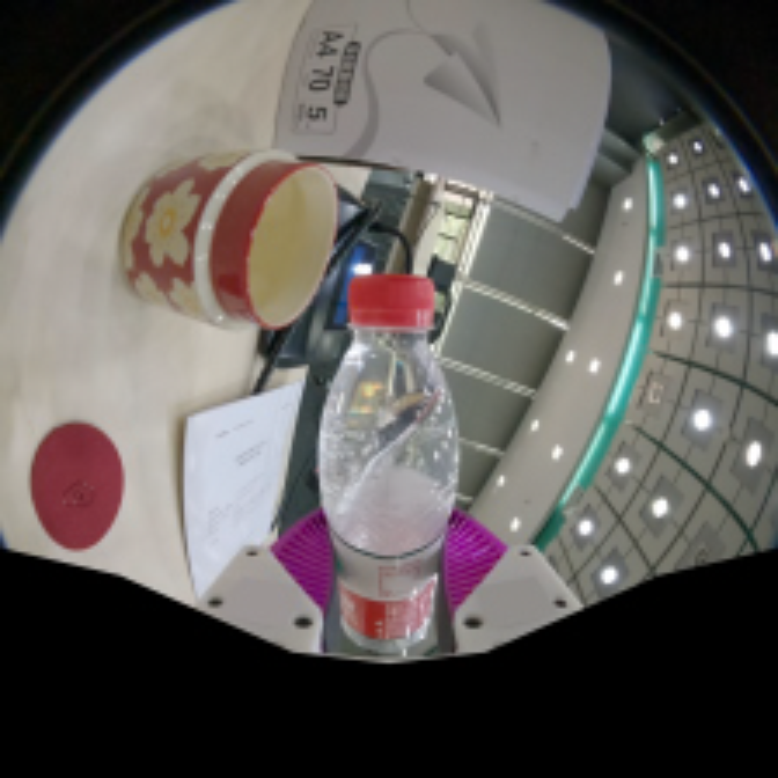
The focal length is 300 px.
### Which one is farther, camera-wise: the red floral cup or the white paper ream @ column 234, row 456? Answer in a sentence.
The white paper ream is further away.

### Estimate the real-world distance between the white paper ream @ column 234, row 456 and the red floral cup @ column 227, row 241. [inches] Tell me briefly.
Somewhere around 9.9in.

